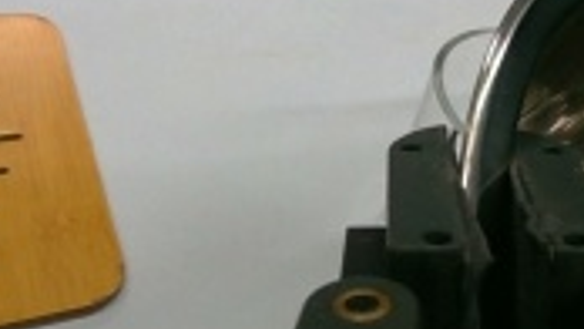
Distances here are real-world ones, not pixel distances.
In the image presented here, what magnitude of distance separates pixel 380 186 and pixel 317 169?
0.03 m

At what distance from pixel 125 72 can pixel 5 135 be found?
0.06 meters

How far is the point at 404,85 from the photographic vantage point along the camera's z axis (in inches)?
13.52

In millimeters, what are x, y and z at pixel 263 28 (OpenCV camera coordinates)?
(-12, -65, 350)

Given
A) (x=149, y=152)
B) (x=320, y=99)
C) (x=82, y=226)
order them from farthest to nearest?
(x=320, y=99)
(x=149, y=152)
(x=82, y=226)

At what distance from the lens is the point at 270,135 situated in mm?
304

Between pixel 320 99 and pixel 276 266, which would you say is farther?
pixel 320 99

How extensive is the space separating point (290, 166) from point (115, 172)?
65mm

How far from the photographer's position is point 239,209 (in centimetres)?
27.5

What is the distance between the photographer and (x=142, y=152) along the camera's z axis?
0.28 m

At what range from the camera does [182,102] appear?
307 millimetres

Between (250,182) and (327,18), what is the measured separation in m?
0.12

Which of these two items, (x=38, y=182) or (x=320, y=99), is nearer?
(x=38, y=182)

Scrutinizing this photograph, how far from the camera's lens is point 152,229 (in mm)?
262

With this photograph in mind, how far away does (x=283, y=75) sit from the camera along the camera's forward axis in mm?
330

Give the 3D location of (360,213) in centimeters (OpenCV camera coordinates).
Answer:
(2.8, 1.9, 28.5)

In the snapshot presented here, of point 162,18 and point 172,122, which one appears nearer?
point 172,122

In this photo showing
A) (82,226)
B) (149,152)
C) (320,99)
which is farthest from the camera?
(320,99)

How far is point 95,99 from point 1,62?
0.04 m

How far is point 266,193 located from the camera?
0.927 feet

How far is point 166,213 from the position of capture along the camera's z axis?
0.878 ft

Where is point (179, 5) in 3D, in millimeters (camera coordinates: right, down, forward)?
(-50, -74, 348)
